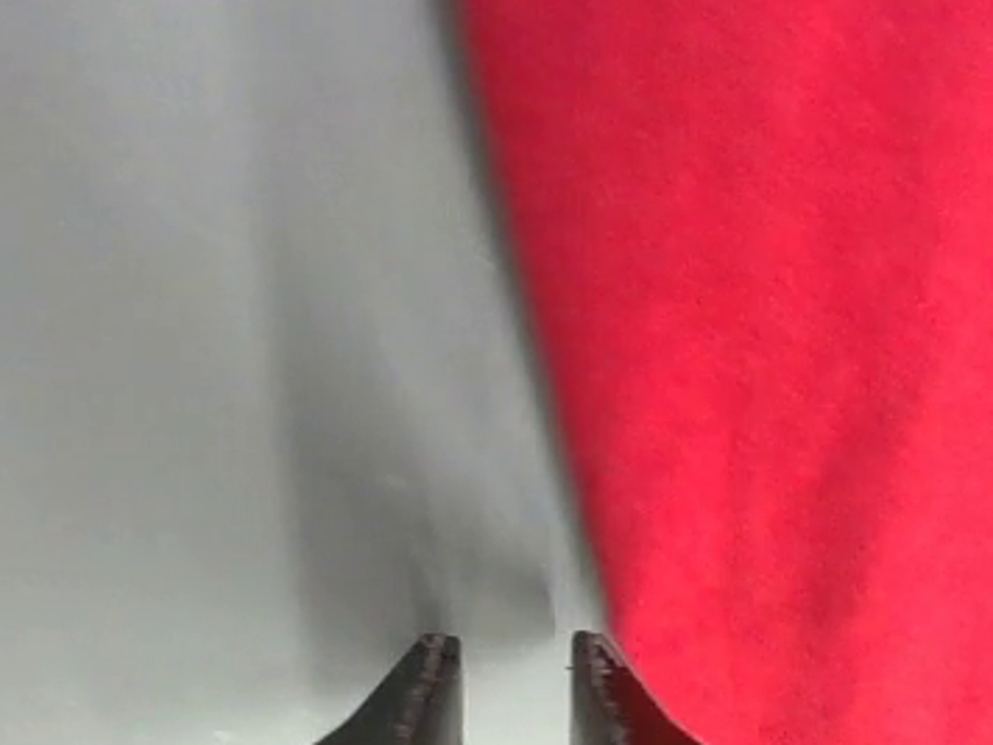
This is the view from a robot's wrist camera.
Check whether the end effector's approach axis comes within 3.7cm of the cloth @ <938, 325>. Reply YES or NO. NO
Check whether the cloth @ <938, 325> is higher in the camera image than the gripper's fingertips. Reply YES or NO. YES
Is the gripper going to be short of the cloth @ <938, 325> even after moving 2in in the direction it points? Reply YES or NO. NO
